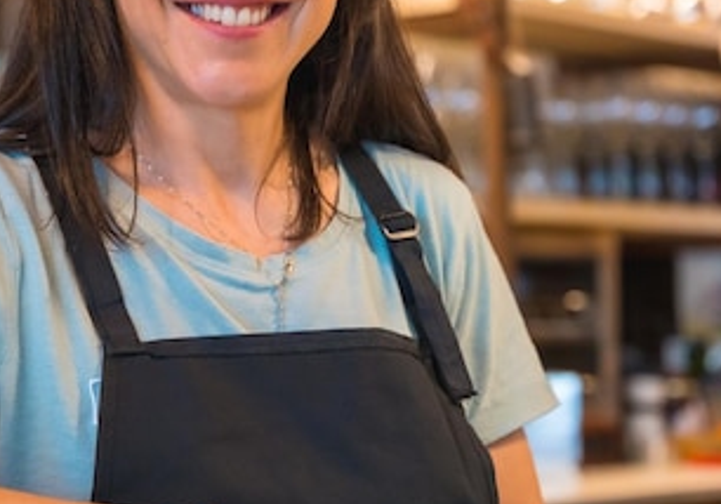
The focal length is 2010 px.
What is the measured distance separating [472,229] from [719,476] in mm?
2904

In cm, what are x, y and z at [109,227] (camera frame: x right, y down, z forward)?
(-22, -2, 173)

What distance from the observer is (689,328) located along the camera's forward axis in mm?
5560

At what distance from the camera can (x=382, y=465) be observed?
167 cm

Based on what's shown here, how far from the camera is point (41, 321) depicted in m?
1.66

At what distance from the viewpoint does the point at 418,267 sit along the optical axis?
1.87m

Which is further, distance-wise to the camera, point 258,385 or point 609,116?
point 609,116

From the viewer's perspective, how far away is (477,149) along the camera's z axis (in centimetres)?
475

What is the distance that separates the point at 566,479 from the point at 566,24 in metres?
1.17

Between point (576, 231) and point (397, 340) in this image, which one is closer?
point (397, 340)

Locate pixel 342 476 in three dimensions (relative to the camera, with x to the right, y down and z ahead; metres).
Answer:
(-0.01, 0.18, 1.64)

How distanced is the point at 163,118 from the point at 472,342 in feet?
1.17

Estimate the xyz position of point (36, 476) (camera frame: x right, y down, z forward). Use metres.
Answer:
(-0.27, 0.18, 1.65)

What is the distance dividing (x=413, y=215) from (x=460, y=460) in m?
0.27

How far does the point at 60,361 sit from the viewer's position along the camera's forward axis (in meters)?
1.65

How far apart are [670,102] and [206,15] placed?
11.9 feet

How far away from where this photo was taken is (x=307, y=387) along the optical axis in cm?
169

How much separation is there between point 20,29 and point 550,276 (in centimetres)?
332

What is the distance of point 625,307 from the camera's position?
5.75 meters

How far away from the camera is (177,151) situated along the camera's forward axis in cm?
183

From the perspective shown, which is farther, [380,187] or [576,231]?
[576,231]
